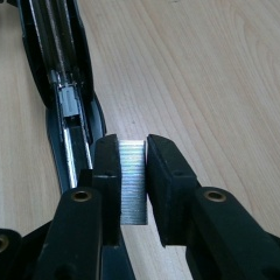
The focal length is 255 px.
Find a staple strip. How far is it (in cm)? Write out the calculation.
Position in the image: (132, 180)
Opposite edges: (131, 140), (133, 224)
Size in the image = √((133 - 131)² + (224 - 140)²) = 84 px
Actual size ≈ 3.4 cm
Depth = focal length · actual size / size in the image = 255 · 3.4 / 84 = 10.3 cm
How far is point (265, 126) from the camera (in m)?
0.24
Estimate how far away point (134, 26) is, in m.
0.31
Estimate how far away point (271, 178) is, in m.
0.21
